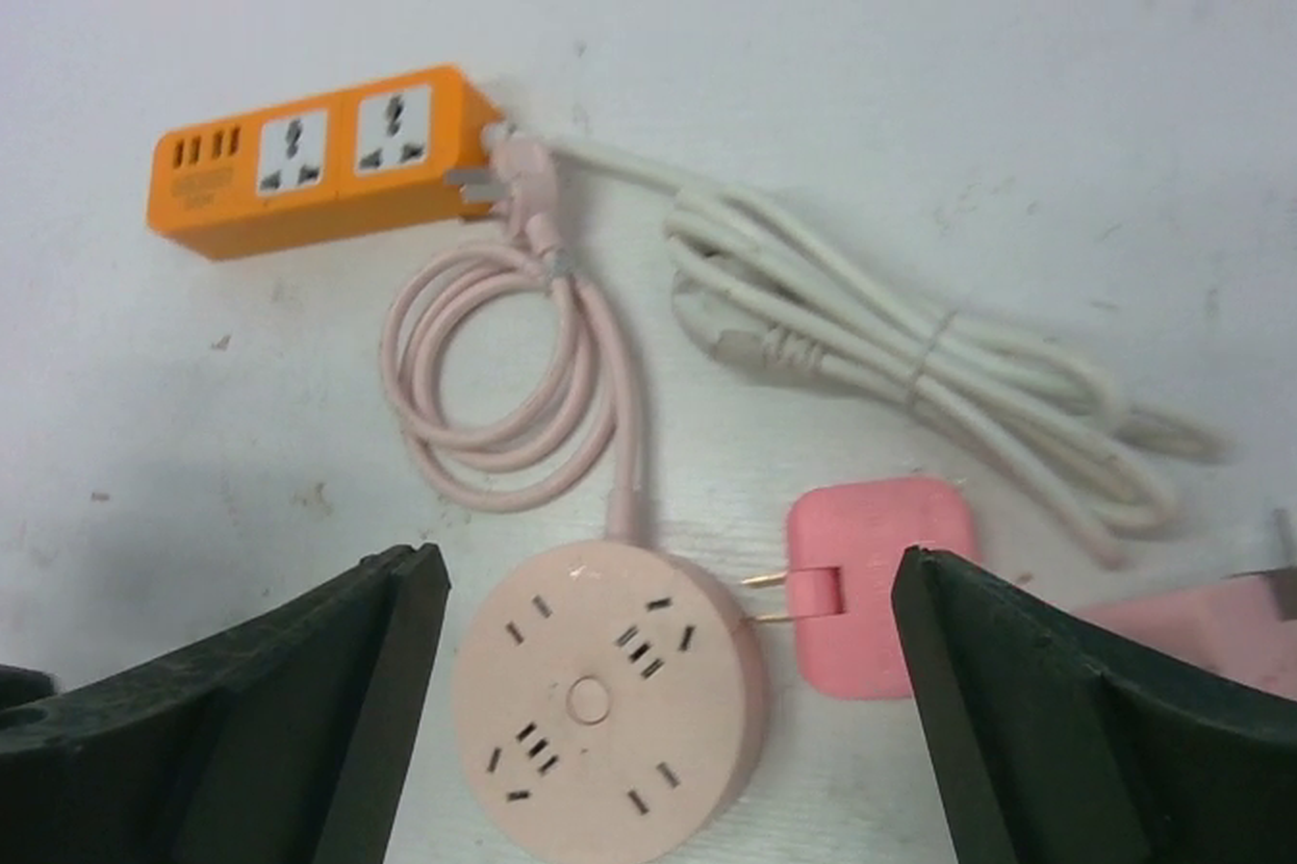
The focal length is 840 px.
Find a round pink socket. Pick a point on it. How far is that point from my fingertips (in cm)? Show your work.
Where the fingertips would meet: pixel (665, 563), depth ≈ 14.9 cm
Round pink socket: pixel (616, 703), depth ≈ 26.2 cm
Ahead = object depth - fingertip depth = 26.2 - 14.9 = 11.3 cm
Right of the fingertips ≈ -1.8 cm
Down from the fingertips ≈ 5.8 cm
Distance = √(ahead² + right² + down²) = √(11.3² + (-1.8)² + 5.8²) = 12.8 cm
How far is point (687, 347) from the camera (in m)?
0.306
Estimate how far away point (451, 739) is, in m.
0.306
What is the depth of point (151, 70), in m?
0.433
